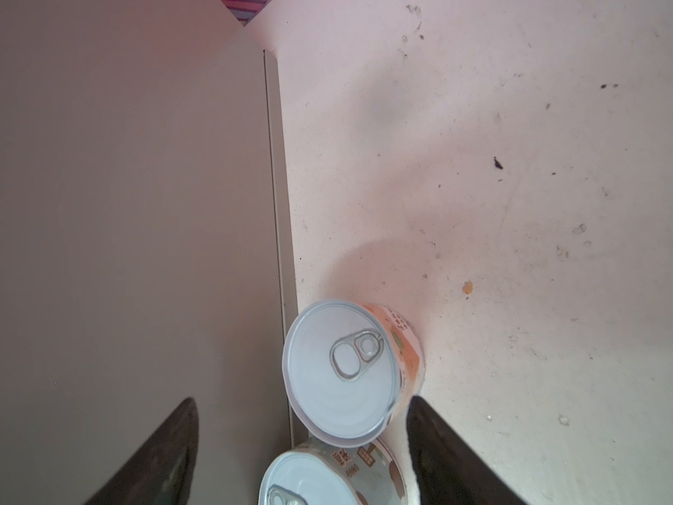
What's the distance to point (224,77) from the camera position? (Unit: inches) 9.7 in
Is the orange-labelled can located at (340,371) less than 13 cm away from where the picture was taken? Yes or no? no
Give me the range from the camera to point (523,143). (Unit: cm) 20.0 cm
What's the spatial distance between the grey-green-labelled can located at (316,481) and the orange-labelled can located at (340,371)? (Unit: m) 0.060 m
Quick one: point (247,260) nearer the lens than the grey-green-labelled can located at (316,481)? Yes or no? no
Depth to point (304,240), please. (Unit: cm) 26.8 cm
